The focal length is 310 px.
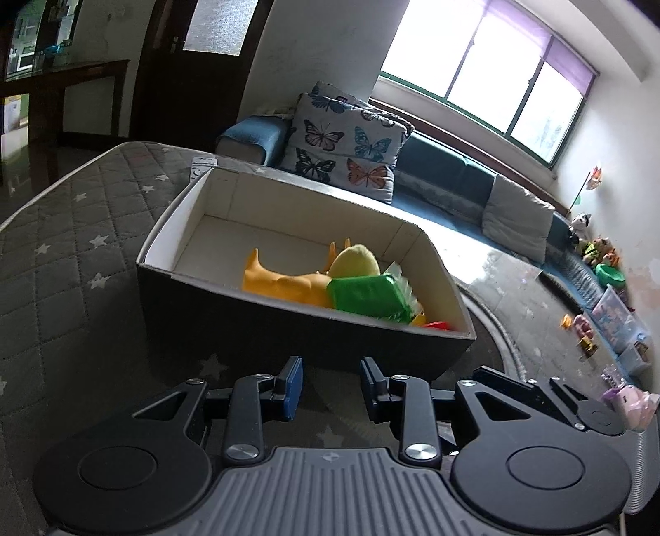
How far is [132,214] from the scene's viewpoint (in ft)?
1.060

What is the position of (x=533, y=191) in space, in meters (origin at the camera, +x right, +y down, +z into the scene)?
(1.766, -0.860, 2.162)

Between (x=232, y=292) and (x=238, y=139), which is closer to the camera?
(x=232, y=292)

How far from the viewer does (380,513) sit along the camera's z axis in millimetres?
44

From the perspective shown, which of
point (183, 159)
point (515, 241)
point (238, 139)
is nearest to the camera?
point (183, 159)

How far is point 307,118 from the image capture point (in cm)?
144.2

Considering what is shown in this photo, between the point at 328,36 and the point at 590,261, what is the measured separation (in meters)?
2.474

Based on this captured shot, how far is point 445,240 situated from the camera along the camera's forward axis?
579 millimetres

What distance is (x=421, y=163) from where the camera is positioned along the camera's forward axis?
177.2 centimetres

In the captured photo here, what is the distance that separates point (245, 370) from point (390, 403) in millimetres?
163

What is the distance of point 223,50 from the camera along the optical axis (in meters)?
1.639

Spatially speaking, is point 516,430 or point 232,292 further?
point 232,292

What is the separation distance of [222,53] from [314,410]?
2336 millimetres

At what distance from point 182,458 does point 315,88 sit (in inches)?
73.24

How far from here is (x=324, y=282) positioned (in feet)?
0.860

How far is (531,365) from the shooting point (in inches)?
14.50

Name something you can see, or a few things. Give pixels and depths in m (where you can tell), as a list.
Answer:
- yellow plush [354, 259]: 0.285 m
- green packet [364, 295]: 0.236 m
- clear bin [614, 312]
- orange rubber toy [281, 282]: 0.239 m

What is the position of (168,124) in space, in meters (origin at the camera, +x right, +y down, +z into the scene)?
(-1.263, -1.272, 1.856)
